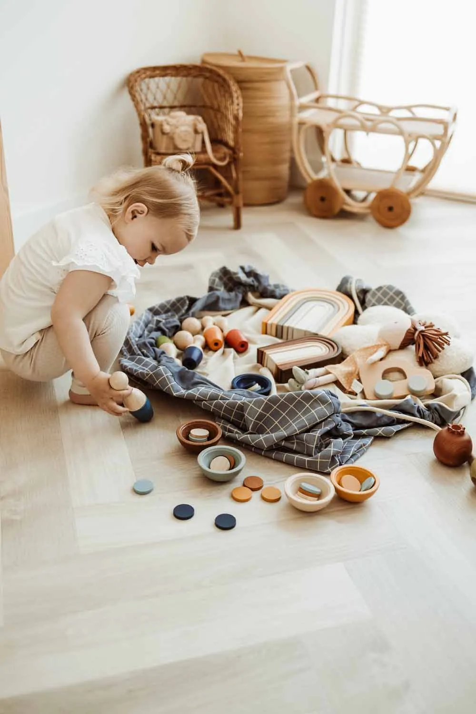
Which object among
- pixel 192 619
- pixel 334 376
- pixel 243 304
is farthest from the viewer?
pixel 243 304

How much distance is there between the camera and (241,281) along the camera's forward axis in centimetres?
226

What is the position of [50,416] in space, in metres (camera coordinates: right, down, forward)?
(-0.45, 0.14, 1.72)

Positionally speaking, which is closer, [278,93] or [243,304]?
[243,304]

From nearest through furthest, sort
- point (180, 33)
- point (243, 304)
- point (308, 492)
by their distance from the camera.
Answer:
point (308, 492)
point (243, 304)
point (180, 33)

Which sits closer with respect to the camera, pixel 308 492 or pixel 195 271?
pixel 308 492

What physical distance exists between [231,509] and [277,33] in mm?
2560

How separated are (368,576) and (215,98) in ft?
7.94

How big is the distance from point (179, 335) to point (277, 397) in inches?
18.6

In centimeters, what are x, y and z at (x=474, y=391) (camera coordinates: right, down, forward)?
(61, 9, 183)

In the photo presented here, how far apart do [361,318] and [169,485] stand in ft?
2.79

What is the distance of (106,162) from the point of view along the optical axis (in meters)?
2.98

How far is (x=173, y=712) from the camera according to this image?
1.03m

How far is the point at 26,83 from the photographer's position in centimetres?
253

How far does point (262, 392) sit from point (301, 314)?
0.42 metres

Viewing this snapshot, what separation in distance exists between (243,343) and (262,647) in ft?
3.27

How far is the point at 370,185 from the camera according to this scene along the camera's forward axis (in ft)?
10.0

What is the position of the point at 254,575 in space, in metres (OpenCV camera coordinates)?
(0.03, 0.39, 1.27)

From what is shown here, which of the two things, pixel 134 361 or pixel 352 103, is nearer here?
pixel 134 361

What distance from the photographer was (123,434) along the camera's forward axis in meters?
1.65

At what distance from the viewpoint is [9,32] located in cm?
241

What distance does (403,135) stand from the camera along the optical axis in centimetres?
281

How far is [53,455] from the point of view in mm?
1572
